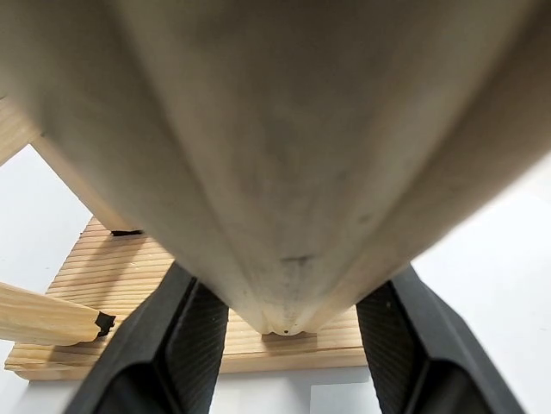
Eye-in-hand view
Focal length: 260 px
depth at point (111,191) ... 4.2 cm
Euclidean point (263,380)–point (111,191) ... 13.1 cm
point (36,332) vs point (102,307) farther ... Point (102,307)
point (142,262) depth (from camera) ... 18.8 cm
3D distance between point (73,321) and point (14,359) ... 7.0 cm
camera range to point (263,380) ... 13.9 cm
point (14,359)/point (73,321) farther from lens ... Point (14,359)
